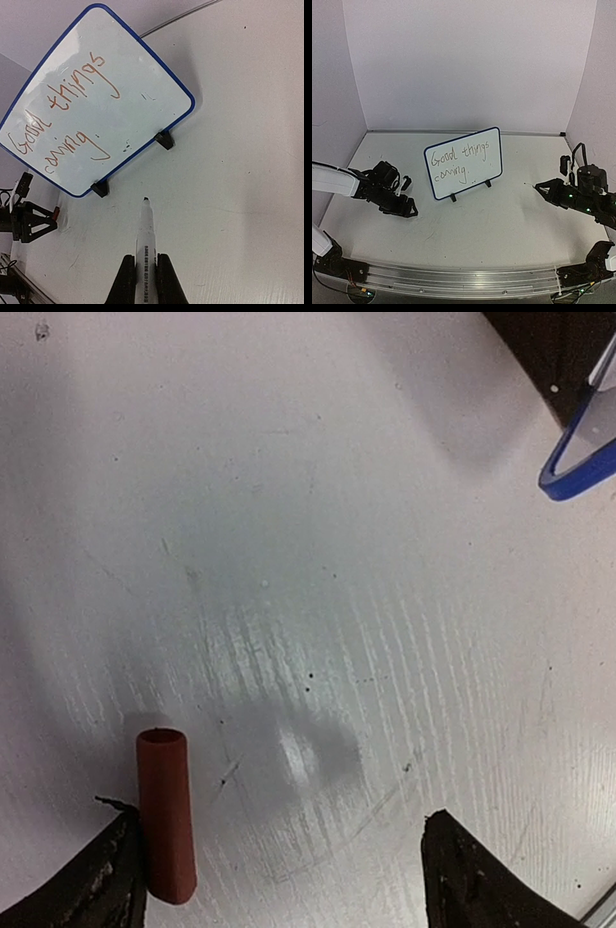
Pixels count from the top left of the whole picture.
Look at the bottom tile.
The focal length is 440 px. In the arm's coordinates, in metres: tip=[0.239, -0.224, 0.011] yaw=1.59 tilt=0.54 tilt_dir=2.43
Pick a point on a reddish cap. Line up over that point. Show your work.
Reddish cap: pixel (165, 813)
Where the gripper would land: (269, 806)
Gap right in the picture: about -0.029 m
Gap up in the picture: about 0.010 m
Picture right, in the arm's axes = (cos(yaw), sin(yaw)) = (cos(1.59), sin(1.59)) = (-0.019, 1.000)
Picture up, in the arm's axes = (-sin(yaw), cos(yaw)) = (-1.000, -0.019)
Move = gap right * picture right + gap up * picture up = -0.029 * (-0.019, 1.000) + 0.010 * (-1.000, -0.019) = (-0.009, -0.029) m
Goal = tip + move = (0.239, -0.224) + (-0.009, -0.029) = (0.230, -0.253) m
Distance to move = sqrt((-0.009)^2 + (-0.029)^2) = 0.030 m
Lined up already (within 0.02 m)? 0.030 >= 0.02, so no
